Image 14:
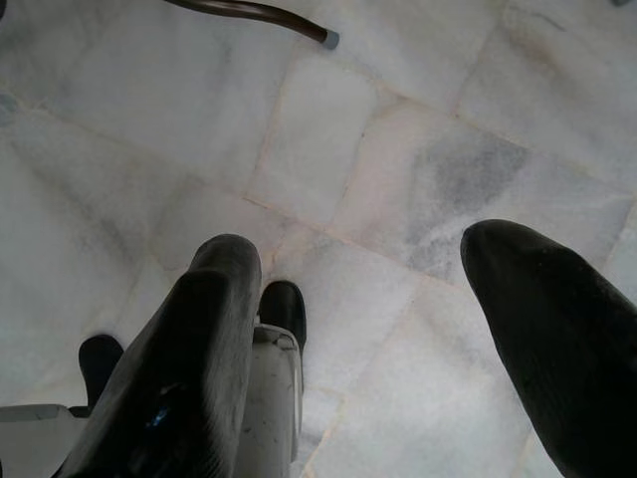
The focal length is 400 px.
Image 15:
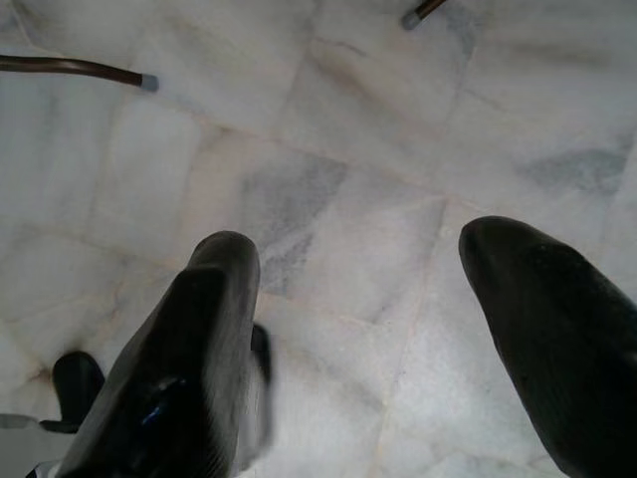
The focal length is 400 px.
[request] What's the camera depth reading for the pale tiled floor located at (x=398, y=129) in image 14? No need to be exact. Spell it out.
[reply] six hundred thirty-five millimetres
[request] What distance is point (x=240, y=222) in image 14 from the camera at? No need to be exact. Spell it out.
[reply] six hundred thirty-six millimetres
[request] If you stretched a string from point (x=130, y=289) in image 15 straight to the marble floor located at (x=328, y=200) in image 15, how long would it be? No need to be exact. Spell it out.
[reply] three hundred fifty-three millimetres
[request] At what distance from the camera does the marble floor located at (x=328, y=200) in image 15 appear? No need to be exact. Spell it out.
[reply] six hundred seventy-two millimetres
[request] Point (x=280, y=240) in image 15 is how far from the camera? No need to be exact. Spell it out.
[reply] six hundred sixty-three millimetres
